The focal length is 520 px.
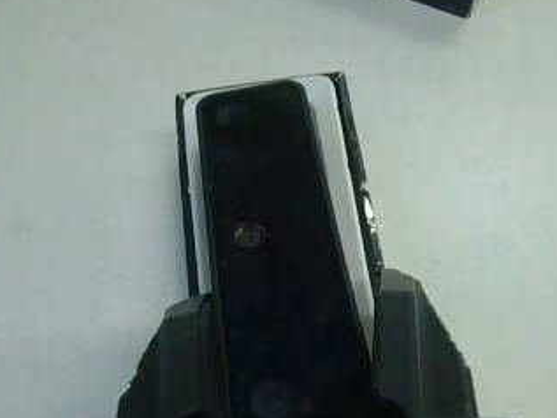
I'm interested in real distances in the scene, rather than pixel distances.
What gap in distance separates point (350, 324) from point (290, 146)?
50mm

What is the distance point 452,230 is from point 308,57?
7.9 cm

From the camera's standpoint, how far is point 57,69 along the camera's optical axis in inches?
7.64

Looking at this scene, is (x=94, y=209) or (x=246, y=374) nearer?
(x=246, y=374)

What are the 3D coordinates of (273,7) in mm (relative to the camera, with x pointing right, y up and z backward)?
(-1, 70, -203)

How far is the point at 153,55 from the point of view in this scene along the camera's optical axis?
19.5 centimetres

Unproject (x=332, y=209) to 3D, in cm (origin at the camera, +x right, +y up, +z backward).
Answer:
(1.3, 0.0, -12.9)

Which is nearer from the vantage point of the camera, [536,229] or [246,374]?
[246,374]

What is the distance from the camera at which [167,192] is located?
6.63 inches

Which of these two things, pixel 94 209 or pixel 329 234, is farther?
pixel 94 209

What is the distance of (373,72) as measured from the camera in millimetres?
187

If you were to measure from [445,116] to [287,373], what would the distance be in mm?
108

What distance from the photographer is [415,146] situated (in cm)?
17.1

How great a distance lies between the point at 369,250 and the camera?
125 mm

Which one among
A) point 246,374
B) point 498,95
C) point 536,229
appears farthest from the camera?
point 498,95

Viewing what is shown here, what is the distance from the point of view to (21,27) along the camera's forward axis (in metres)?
0.20

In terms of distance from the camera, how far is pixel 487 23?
7.64 inches

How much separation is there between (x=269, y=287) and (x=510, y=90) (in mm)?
115

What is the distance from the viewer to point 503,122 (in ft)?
0.57

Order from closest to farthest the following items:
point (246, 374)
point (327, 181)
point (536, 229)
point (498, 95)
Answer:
point (246, 374) < point (327, 181) < point (536, 229) < point (498, 95)

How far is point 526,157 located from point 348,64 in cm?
6.6

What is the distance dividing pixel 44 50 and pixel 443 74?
137mm

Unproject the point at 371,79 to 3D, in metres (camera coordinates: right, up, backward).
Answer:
(0.031, 0.042, -0.185)
